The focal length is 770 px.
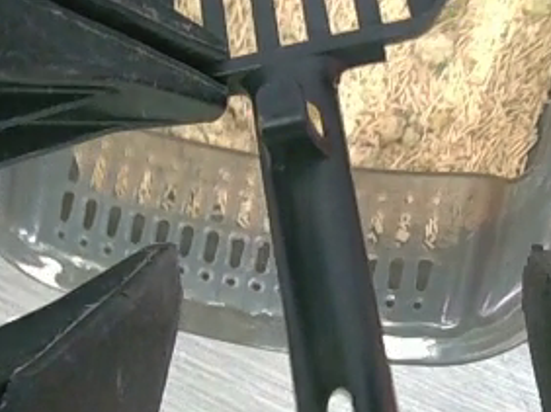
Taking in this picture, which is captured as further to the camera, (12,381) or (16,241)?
(16,241)

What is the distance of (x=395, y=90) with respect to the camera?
1.097 ft

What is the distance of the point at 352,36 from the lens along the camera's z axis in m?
0.20

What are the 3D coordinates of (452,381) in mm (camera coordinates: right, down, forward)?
(82, 81, 350)

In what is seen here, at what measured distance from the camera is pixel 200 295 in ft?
0.97

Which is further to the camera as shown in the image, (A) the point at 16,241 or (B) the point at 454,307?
(A) the point at 16,241

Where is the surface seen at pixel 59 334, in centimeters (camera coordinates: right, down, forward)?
(-2.7, 1.6, 10.2)

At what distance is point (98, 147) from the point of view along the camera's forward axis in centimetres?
30.7

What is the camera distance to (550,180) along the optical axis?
0.823ft

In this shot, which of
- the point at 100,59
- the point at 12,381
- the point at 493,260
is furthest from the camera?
the point at 493,260

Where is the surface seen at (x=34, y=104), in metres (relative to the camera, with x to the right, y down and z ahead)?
(-0.053, -0.023, 0.177)

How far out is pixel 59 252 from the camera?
30.8cm

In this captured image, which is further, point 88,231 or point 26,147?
point 88,231

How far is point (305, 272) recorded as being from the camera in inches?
6.97

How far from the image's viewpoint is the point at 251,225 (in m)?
0.29

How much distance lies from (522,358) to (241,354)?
0.431ft

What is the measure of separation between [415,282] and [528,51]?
12.2cm

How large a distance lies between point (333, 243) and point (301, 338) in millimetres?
23

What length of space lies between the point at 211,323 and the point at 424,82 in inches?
5.39

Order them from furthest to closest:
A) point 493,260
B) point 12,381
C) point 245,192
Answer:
point 245,192, point 493,260, point 12,381

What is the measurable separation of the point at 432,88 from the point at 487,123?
29mm

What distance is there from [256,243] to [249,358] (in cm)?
10.0

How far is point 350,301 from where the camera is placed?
0.571 ft
